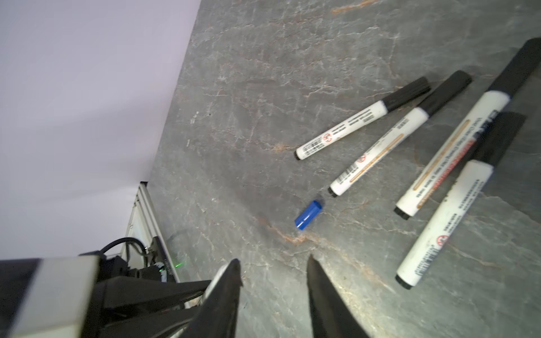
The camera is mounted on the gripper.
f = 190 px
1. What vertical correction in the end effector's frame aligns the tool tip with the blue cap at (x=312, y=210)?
down by 2.0 inches
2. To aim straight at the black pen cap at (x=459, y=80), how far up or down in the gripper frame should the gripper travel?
up by 3.0 inches
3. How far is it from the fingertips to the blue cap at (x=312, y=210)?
4.8 inches
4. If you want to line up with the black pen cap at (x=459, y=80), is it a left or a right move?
right
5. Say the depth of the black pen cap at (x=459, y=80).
5.6 inches
